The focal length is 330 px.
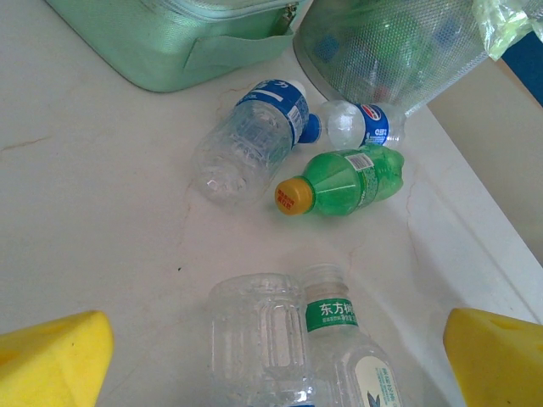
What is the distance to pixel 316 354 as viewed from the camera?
212 millimetres

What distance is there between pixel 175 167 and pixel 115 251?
8.5 cm

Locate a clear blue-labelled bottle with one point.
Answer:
(254,140)

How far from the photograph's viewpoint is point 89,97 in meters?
0.260

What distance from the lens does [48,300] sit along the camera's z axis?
0.182m

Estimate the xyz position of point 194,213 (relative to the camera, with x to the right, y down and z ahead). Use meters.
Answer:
(-0.060, 0.008, 0.258)

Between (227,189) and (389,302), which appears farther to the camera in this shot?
(389,302)

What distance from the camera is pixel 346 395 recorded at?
186mm

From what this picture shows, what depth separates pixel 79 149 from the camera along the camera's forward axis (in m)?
0.234

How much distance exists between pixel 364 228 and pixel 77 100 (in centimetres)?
28.8

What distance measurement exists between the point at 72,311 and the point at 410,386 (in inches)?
10.53

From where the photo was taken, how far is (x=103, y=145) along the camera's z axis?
9.69 inches

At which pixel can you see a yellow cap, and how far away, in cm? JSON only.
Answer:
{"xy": [294, 196], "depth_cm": 26.5}

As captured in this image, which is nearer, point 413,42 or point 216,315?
point 216,315

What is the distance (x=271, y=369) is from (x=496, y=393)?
0.376 feet

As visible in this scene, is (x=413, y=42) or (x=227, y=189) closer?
(x=227, y=189)

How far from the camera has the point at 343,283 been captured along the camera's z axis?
24.8 cm

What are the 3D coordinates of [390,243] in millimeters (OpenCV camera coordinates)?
(131, 45, 367)

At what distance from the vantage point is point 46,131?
228 millimetres

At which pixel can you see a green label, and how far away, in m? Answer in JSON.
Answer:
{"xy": [331, 314], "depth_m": 0.227}
